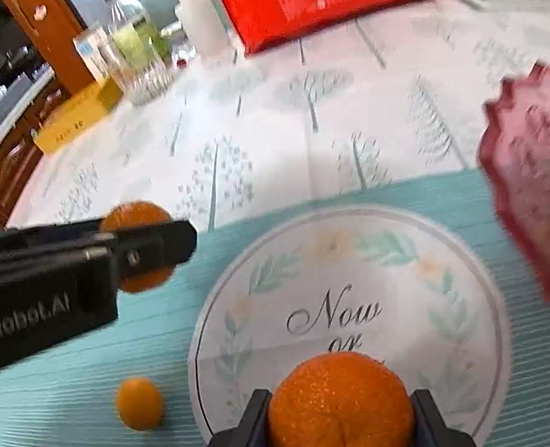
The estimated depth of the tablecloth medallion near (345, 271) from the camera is 24 centimeters.
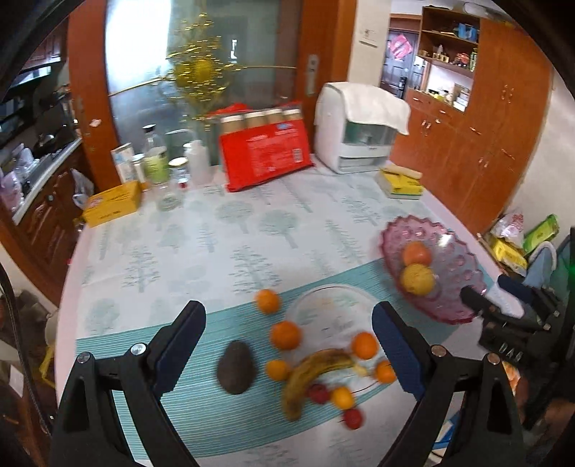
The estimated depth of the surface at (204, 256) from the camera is 43 centimeters.
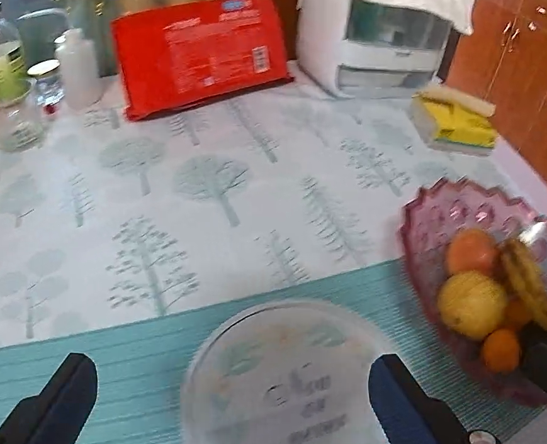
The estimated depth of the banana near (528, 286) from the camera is 29 centimeters.
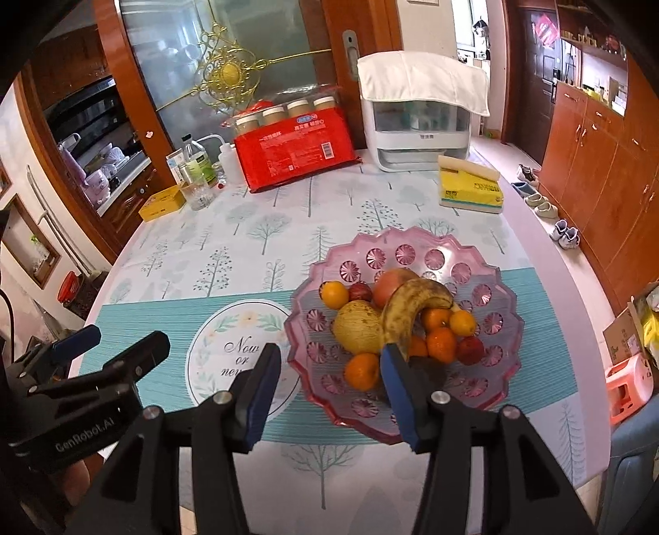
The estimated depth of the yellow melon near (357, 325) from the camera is 27 centimeters.
